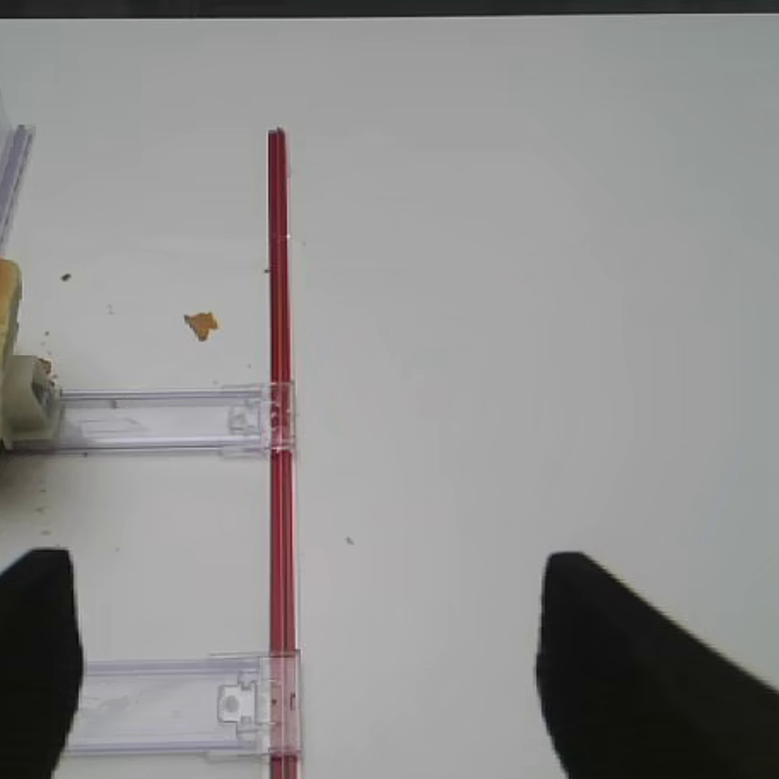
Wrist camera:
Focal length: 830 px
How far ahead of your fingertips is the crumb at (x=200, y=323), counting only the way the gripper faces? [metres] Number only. 0.325
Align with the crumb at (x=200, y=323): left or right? left
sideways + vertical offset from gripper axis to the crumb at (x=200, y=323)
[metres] left 0.056; down 0.059
